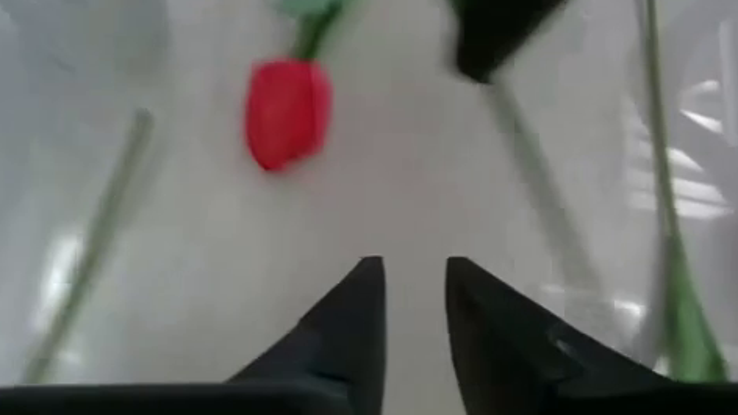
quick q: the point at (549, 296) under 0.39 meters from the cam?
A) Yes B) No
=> A
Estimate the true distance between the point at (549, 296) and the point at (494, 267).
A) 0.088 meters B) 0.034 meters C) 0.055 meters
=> B
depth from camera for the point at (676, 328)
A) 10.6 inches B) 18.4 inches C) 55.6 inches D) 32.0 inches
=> A
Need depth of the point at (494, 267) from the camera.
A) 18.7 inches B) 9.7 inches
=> B
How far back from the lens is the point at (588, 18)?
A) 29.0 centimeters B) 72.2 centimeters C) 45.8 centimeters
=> A
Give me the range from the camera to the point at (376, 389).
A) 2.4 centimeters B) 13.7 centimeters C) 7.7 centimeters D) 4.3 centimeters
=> C
